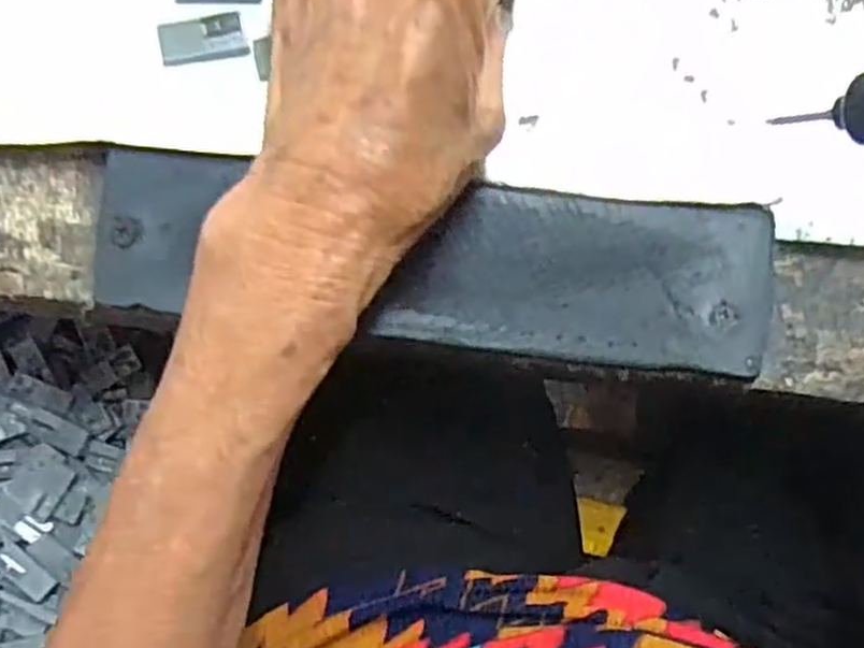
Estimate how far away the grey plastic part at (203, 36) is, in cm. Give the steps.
Endpoints: (159, 47), (243, 32)
True size ≈ 2.8 cm
Apparent size = √((243 − 159)² + (47 − 32)²) = 85 px
Focal length ≈ 820 px
Depth = focal length × true size / apparent size = 820 × 2.8 / 85 = 27.0 cm
